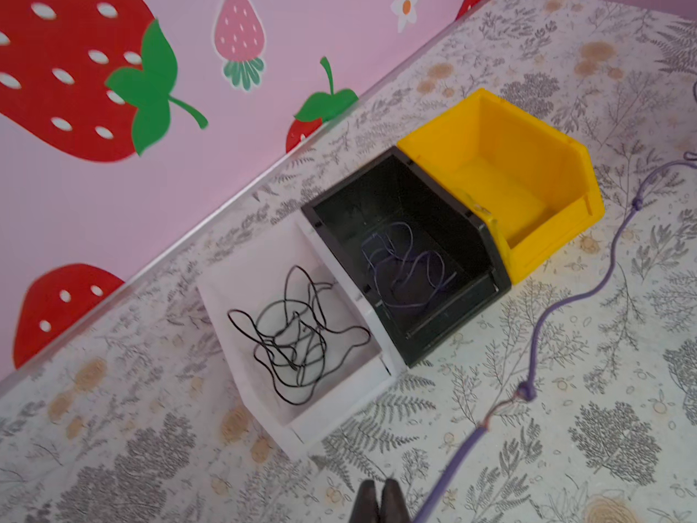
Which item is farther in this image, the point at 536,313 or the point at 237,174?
the point at 237,174

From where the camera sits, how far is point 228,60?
18.70 inches

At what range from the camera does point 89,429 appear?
0.419 m

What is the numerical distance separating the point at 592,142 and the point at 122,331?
1.990ft

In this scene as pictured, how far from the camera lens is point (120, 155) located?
45.9 centimetres

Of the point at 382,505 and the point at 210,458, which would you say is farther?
the point at 210,458

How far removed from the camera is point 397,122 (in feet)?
1.776

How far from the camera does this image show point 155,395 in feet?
1.361

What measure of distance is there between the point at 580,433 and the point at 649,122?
1.164ft

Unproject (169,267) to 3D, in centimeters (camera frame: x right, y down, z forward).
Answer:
(-23.2, 0.9, 51.6)

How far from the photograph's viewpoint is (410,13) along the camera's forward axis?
0.596 m

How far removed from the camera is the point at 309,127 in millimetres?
581

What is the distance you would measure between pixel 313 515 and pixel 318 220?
24.7 cm

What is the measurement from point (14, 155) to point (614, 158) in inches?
24.79

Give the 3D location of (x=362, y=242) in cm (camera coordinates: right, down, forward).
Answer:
(1.8, -1.9, 43.4)

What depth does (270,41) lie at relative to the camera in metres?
0.489

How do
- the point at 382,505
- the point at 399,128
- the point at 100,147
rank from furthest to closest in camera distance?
1. the point at 399,128
2. the point at 100,147
3. the point at 382,505
